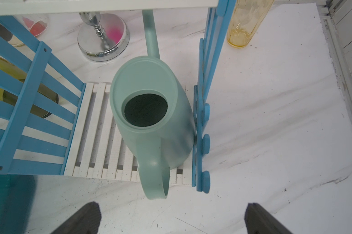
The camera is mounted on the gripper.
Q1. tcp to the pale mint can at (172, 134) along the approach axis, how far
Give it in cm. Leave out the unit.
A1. 10.0

